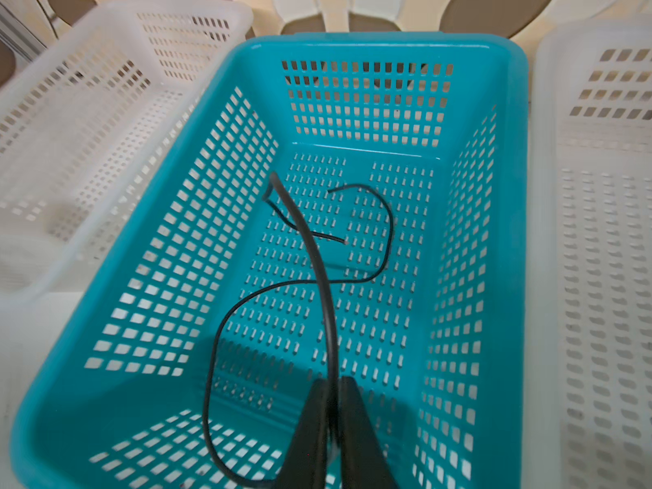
How far is pixel x=404, y=263 to pixel x=175, y=85 (centimetres)? Reply in plain English. Close to 43.3 centimeters.
Would you say pixel x=404, y=263 sits under 10 centimeters away from the camera? (yes/no) No.
Between pixel x=175, y=85 and pixel x=158, y=231, which is further from where the shot was taken? Reply in plain English. My answer is pixel x=175, y=85.
Along the viewing direction, how far away is pixel x=346, y=108 (centimetres)? Reply in plain English. Looks like 29.3 centimeters.
How far off is pixel x=346, y=108 from pixel x=218, y=93 (centimetres)? Reply in plain English. My estimate is 12.9 centimeters.
Which one is closer to the lens, pixel x=508, y=243 or pixel x=352, y=355, in this image? Reply in plain English. Pixel x=508, y=243 is closest.
